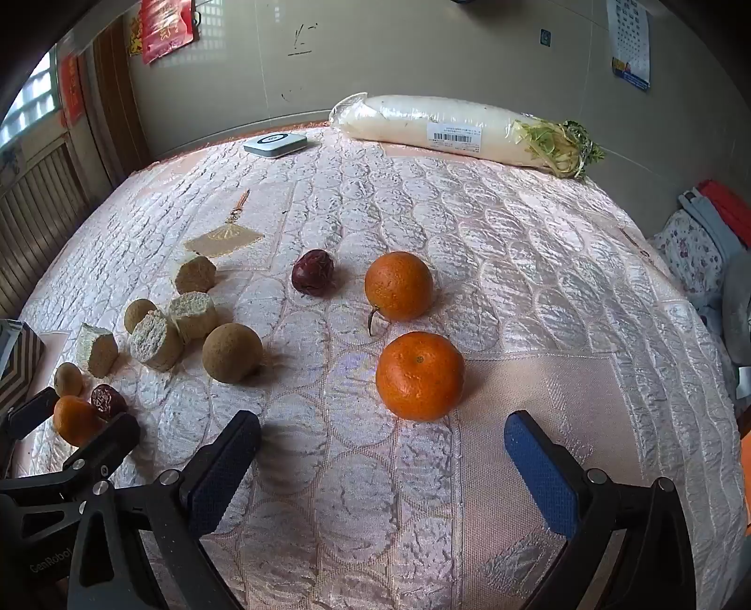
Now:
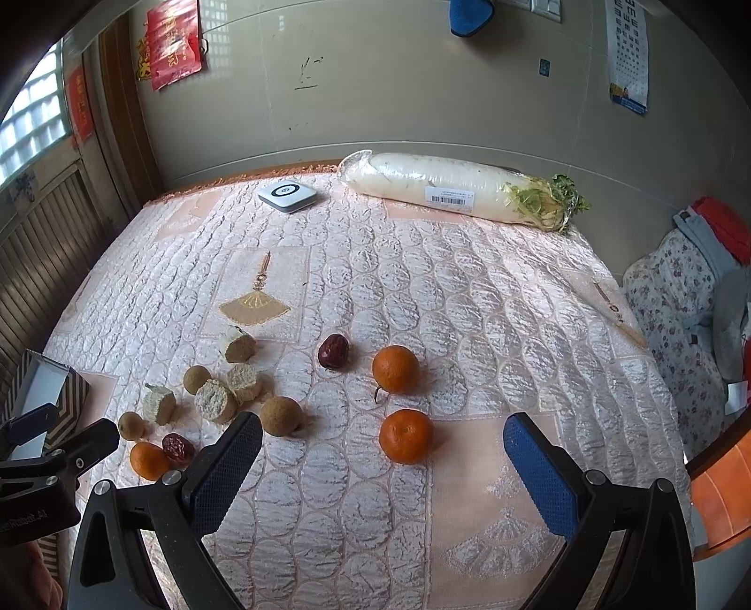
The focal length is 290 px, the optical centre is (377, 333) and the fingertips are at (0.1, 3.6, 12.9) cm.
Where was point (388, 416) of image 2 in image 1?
[390, 343]
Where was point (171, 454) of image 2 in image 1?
[97, 410]
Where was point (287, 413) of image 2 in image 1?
[237, 343]
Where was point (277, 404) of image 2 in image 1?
[224, 330]
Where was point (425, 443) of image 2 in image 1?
[451, 383]
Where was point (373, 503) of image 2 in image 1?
[367, 488]
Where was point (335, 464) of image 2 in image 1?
[308, 425]
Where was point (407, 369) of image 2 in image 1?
[416, 280]
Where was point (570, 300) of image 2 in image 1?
[600, 235]
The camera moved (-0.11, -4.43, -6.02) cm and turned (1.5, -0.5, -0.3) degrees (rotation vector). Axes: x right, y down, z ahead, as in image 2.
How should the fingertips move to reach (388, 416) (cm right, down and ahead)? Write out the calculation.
Same point in image 1: (390, 343)
Lens distortion: small
Without the rotation = (390, 343) rotated by (-1.5, 0.5, 0.3) degrees = (392, 351)
Parallax in y = 351 − 416 = -65 px
Pixels from centre = 351 − 333 = 18 px
Depth = (focal length × move down − pixels from centre × move ahead) ÷ parallax = (290 × (-4.43) − 18 × (-6.02)) ÷ (-65) = (-1284.7 − (-108.36)) ÷ (-65) = -1176.34 ÷ (-65) = 18.1 cm
Right of the camera ≈ 0.7 cm
Down from the camera ≈ 5.3 cm
From the fingertips = (right, down, depth) − fingertips = (0.7, 5.3, 18.1) − (0.1, 3.6, 12.9) = (0.6, 1.7, 5.2) cm
Would closing now pinch that exact spot? no
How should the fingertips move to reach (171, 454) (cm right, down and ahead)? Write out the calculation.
Same point in image 1: (97, 410)
Lens distortion: too large to triangulate
Estimated depth ≈ 15.6 cm
Right of the camera ≈ -14.8 cm
Down from the camera ≈ 8.8 cm
From the fingertips = (right, down, depth) − fingertips = (-14.8, 8.8, 15.6) − (0.1, 3.6, 12.9) = (-14.9, 5.2, 2.7) cm
Would closing now pinch that exact spot? no
